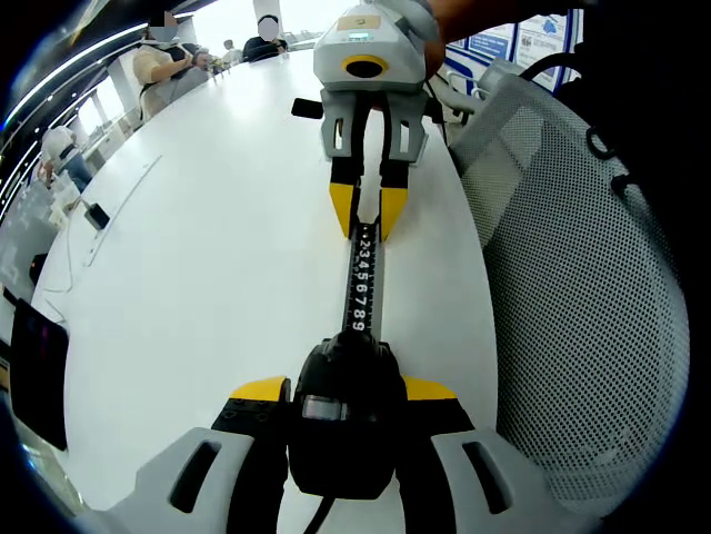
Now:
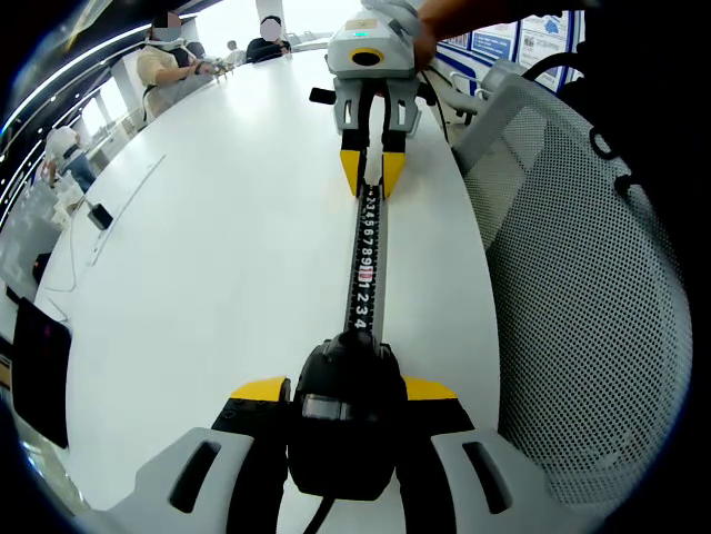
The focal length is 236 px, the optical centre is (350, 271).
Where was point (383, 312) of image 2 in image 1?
[381, 311]
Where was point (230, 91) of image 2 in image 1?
[226, 91]
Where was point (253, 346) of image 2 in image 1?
[252, 347]
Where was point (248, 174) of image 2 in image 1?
[245, 174]
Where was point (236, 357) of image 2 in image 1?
[234, 358]
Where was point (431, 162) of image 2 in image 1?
[428, 162]
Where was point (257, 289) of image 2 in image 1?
[254, 290]
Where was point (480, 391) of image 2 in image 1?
[478, 390]
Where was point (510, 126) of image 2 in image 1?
[507, 125]
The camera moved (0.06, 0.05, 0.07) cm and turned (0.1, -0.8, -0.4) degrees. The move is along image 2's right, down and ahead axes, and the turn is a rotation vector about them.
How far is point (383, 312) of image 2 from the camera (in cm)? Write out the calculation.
Match in image 1: (381, 311)
Lens distortion: small
Corrected for the turn = (381, 311) rotated by (-0.1, 0.8, 0.4) degrees = (384, 312)
Disparity in x = 384 − 383 = 1 px, too small to triangulate
Depth by eye ≈ 18.2 cm
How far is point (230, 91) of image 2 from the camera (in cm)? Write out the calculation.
Match in image 1: (226, 91)
Lens distortion: too large to triangulate
Depth by eye ≈ 60.5 cm
